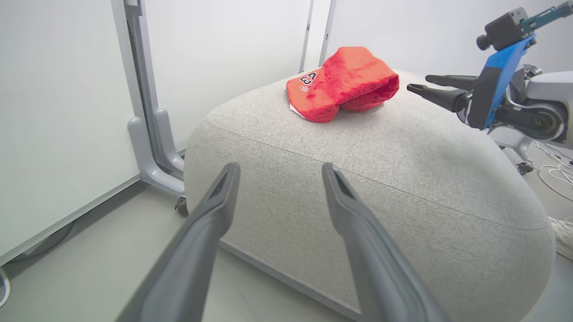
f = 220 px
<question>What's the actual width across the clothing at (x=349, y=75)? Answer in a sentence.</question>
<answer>To grasp the clothing at (x=349, y=75), the gripper must open about 3.6 in.</answer>
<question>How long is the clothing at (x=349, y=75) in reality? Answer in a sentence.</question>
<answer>Measured end to end, the clothing at (x=349, y=75) is approximately 6.6 in.</answer>
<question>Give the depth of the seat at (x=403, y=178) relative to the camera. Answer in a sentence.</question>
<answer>Looking through the camera, the seat at (x=403, y=178) is about 10.4 in away.</answer>
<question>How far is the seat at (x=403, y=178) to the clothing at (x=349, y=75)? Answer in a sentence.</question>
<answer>A string stretched from the seat at (x=403, y=178) to the clothing at (x=349, y=75) would measure 6.3 in.</answer>
